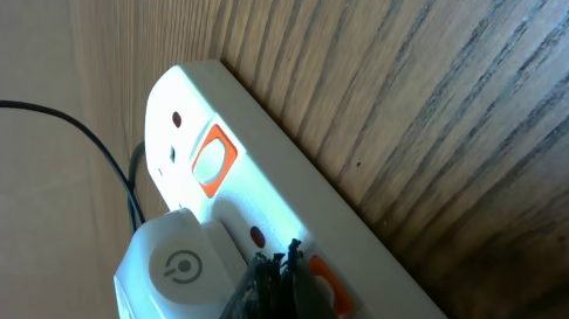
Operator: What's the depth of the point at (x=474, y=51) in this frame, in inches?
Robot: roughly 2.9 in
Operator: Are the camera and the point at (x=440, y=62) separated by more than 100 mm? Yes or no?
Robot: no
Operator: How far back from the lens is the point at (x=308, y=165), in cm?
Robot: roughly 12.2 cm
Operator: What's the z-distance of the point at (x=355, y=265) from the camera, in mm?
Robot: roughly 100 mm
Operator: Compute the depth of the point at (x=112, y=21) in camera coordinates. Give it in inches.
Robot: roughly 9.8 in
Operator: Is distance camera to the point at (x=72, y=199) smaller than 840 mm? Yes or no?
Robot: yes
